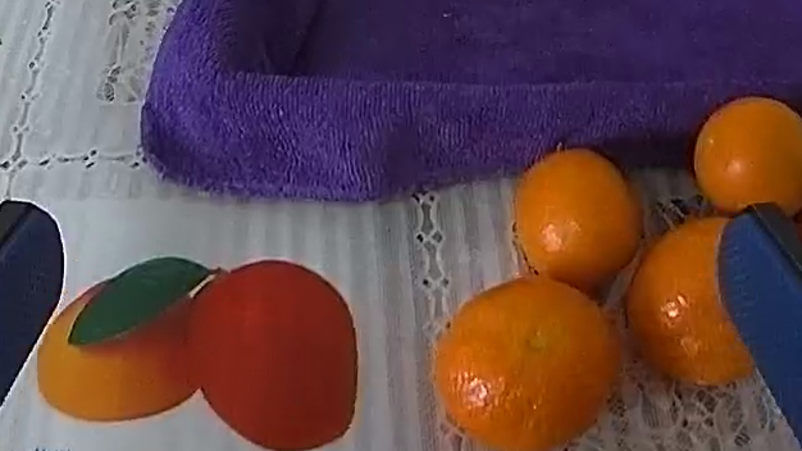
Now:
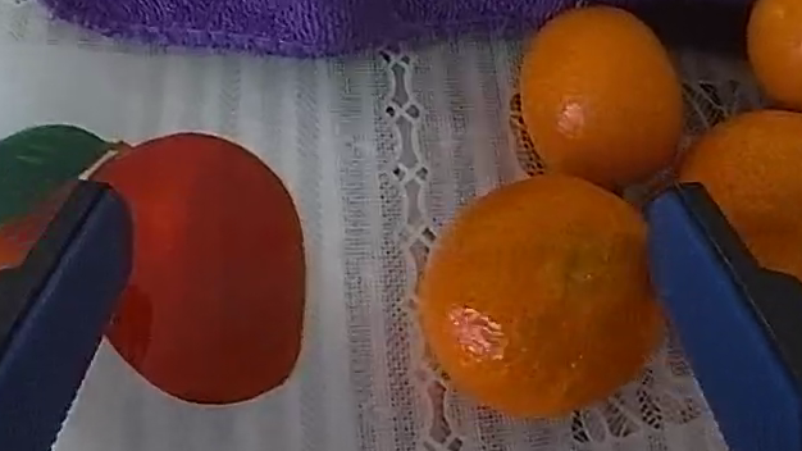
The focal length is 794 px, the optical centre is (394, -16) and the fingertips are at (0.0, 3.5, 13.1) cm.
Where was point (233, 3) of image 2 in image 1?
[297, 164]
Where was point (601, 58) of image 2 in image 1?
[571, 189]
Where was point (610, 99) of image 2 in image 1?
[578, 219]
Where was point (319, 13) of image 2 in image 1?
[360, 169]
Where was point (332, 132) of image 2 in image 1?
[376, 255]
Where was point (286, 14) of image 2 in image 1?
[336, 171]
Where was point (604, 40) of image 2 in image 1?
[573, 175]
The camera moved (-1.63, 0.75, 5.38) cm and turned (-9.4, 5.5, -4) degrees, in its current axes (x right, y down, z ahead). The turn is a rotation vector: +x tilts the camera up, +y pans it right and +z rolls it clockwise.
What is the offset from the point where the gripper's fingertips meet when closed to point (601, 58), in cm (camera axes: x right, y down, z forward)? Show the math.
Match in image 1: (571, 189)
Lens distortion: small
Without the rotation = (571, 189) rotated by (9.4, -5.5, 4) degrees = (479, 61)
Shift in x = 479 − 601 = -122 px
Pixels from centre = 479 − 394 = 85 px
Depth = (focal length × move right − pixels from centre × move ahead) / shift = (794 × (-1.63) − 85 × 5.38) / (-122) = (-1294.22 − 457.3) / (-122) = -1751.52 / (-122) = 14.4 cm
Right of the camera = (x − centre x) × depth / focal length = (601 − 394) × 14.4 / 794 = 3.8 cm
Down from the camera = (y − centre y) × depth / focal length = (58 − (-16)) × 14.4 / 794 = 1.3 cm
Offset = (right, down, depth) − fingertips = (3.8, 1.3, 14.4) − (0.0, 3.5, 13.1) = (3.8, -2.2, 1.3) cm
Between the fingers? no
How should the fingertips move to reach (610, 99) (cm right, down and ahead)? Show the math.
Match in image 1: (578, 219)
Lens distortion: small
Without the rotation = (578, 219) rotated by (9.4, -5.5, 4) degrees = (483, 89)
Shift in x = 483 − 610 = -127 px
Pixels from centre = 483 − 394 = 89 px
Depth = (focal length × move right − pixels from centre × move ahead) / shift = (794 × (-1.63) − 89 × 5.38) / (-127) = (-1294.22 − 478.82) / (-127) = -1773.04 / (-127) = 14.0 cm
Right of the camera = (x − centre x) × depth / focal length = (610 − 394) × 14.0 / 794 = 3.8 cm
Down from the camera = (y − centre y) × depth / focal length = (99 − (-16)) × 14.0 / 794 = 2.0 cm
Offset = (right, down, depth) − fingertips = (3.8, 2.0, 14.0) − (0.0, 3.5, 13.1) = (3.8, -1.5, 0.9) cm
Between the fingers? maybe
